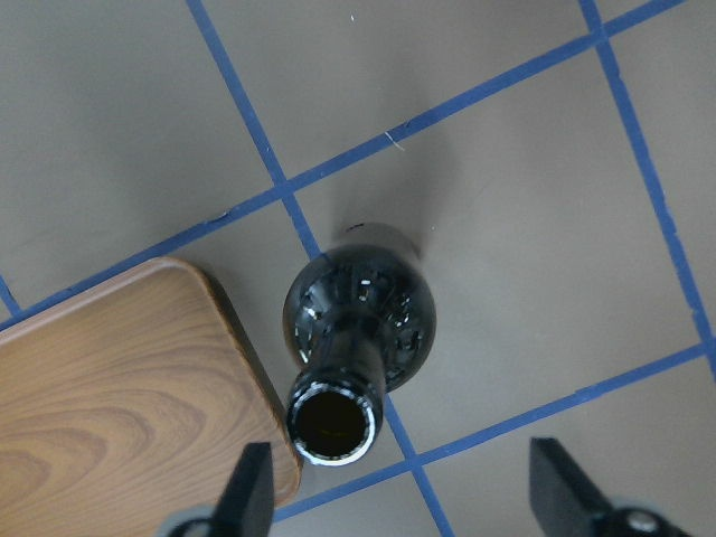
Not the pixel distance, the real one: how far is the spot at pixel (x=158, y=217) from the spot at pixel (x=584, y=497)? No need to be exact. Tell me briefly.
Close to 36 cm.
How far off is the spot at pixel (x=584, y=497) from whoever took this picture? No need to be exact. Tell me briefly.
Somewhere near 12 cm.
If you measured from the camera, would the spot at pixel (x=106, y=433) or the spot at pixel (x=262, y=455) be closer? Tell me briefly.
The spot at pixel (x=262, y=455) is in front.
